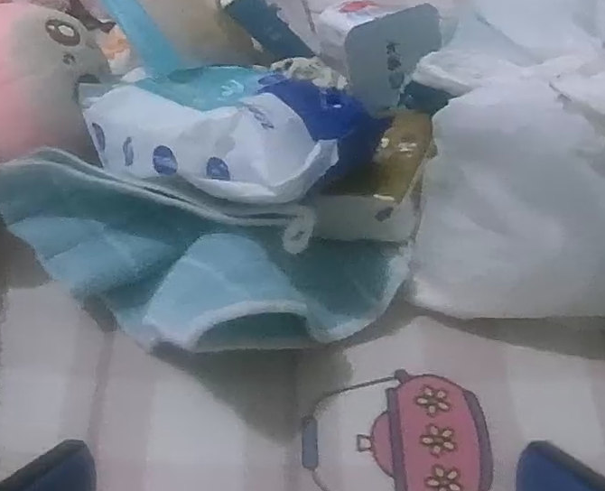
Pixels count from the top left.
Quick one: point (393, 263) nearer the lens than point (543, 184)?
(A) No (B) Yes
A
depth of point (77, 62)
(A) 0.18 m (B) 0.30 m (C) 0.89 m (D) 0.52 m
B
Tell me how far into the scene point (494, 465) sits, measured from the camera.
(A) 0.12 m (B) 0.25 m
B
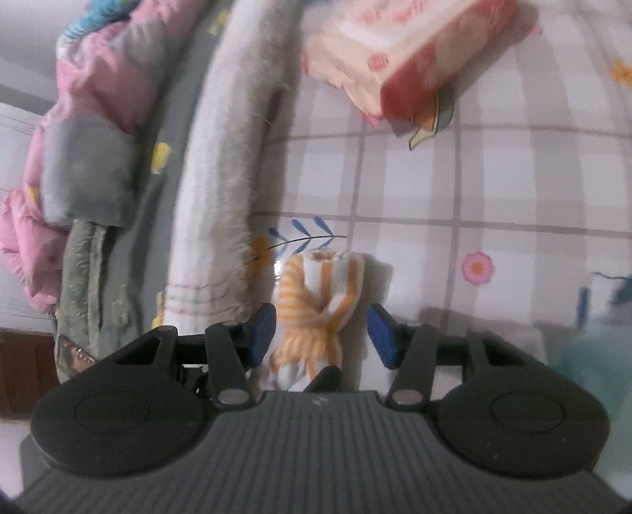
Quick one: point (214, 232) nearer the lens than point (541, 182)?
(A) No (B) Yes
A
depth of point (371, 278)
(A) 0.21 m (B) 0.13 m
A
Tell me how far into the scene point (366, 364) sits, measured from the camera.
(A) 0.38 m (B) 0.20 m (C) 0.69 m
B
